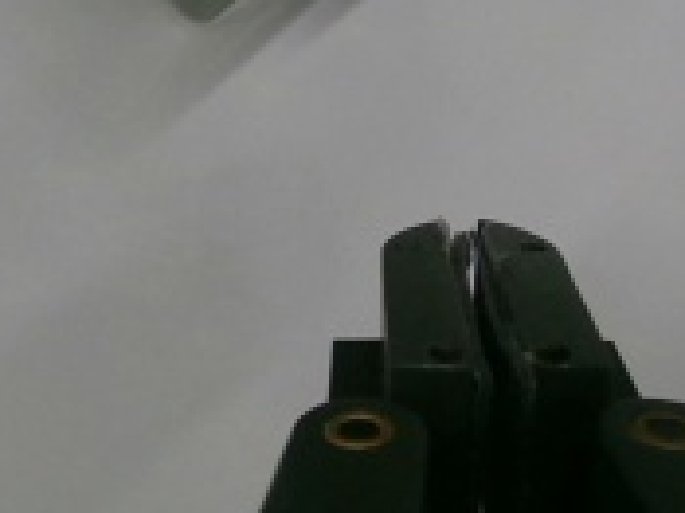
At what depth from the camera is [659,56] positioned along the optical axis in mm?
175

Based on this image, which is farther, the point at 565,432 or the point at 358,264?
the point at 358,264

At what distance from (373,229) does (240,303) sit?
0.095ft

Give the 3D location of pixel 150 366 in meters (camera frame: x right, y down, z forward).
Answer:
(-0.035, 0.020, 0.158)

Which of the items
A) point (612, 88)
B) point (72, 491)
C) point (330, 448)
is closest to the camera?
point (330, 448)

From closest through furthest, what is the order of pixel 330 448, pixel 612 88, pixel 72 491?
pixel 330 448
pixel 72 491
pixel 612 88

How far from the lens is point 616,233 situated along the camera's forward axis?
0.164 meters

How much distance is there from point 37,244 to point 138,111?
0.033 m

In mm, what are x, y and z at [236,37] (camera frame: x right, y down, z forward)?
(-22, -45, 176)

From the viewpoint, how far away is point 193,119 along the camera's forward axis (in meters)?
0.171

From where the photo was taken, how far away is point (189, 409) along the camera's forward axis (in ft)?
0.510

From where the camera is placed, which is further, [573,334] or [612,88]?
[612,88]

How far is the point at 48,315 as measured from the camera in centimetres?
16.1

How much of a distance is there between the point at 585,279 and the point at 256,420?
6.7cm

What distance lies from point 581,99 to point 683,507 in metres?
0.124

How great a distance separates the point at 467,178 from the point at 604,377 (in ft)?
0.315

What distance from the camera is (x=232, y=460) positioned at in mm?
153

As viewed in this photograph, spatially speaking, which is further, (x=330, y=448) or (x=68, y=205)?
(x=68, y=205)

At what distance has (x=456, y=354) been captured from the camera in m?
0.081

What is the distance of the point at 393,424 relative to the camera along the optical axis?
73 millimetres

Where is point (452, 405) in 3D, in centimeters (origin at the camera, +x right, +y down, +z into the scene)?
(1.0, 1.4, 7.9)

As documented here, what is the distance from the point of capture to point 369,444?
71mm

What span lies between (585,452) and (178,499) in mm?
94
